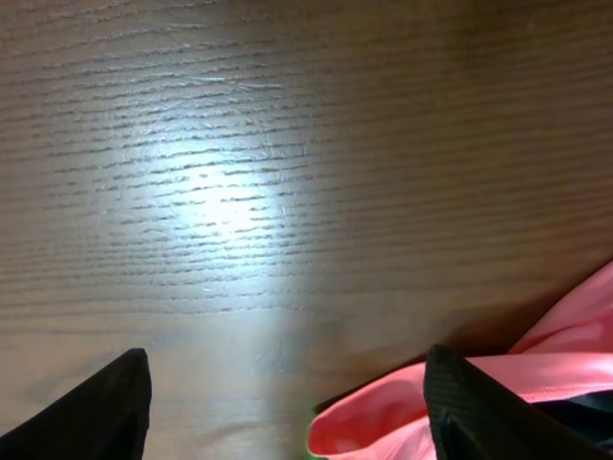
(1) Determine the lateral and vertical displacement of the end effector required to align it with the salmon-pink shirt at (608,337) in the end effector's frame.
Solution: 14.5 cm right / 5.0 cm down.
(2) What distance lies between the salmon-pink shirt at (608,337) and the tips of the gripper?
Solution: Approximately 17.1 cm.
